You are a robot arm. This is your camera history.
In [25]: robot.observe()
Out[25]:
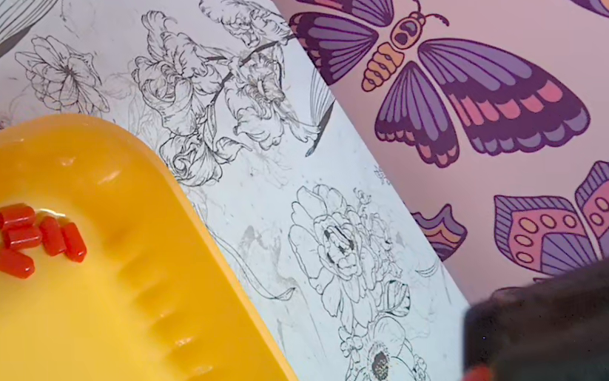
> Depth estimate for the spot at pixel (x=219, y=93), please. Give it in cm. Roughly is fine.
Around 39cm
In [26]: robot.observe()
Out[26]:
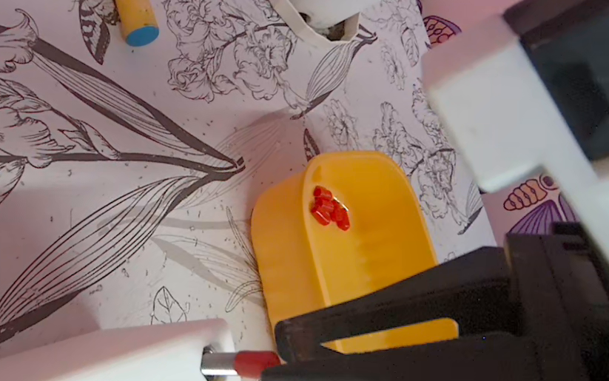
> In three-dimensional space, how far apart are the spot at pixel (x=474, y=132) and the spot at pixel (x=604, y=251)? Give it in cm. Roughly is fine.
Around 3cm
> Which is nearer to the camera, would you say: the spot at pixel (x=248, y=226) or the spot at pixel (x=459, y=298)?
The spot at pixel (x=459, y=298)
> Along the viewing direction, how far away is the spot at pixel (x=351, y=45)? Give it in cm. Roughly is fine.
Around 62cm
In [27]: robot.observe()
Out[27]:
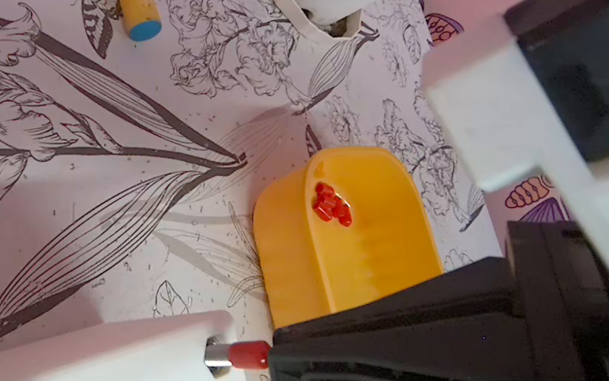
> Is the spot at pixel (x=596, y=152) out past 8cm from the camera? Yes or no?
Yes
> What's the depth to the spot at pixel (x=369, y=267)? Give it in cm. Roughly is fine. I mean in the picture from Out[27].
Around 50cm
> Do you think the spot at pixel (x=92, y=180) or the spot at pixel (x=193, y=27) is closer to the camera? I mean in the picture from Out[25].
The spot at pixel (x=92, y=180)
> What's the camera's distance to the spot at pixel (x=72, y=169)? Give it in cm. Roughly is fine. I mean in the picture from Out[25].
Around 22cm
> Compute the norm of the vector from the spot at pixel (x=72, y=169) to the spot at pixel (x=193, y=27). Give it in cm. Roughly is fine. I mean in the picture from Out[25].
Around 22cm
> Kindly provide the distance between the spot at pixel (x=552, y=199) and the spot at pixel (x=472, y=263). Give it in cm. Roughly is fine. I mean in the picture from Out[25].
Around 10cm
